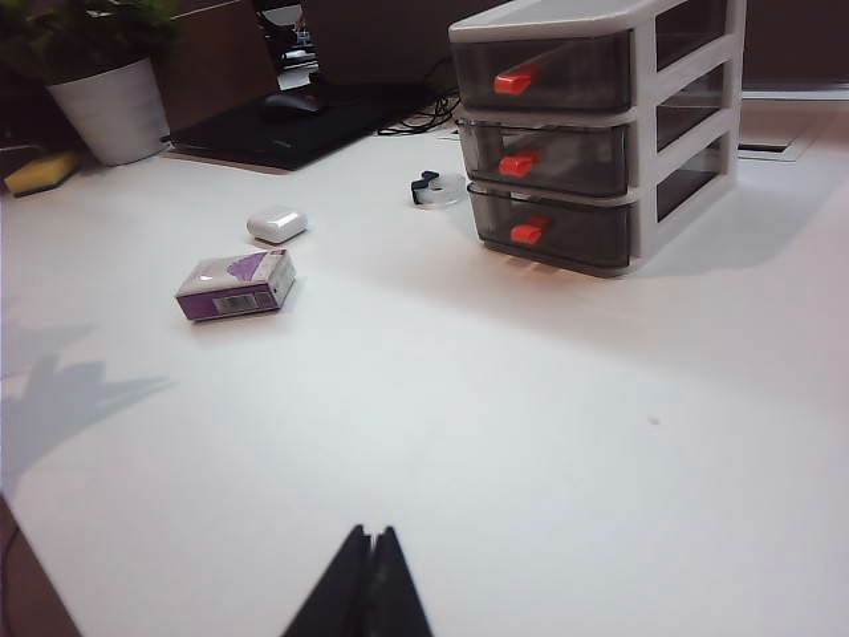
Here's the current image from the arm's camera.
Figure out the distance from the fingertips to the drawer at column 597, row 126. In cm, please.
Roughly 31 cm.
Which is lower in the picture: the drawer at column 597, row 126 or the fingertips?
The fingertips.
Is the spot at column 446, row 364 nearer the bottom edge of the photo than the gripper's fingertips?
No.
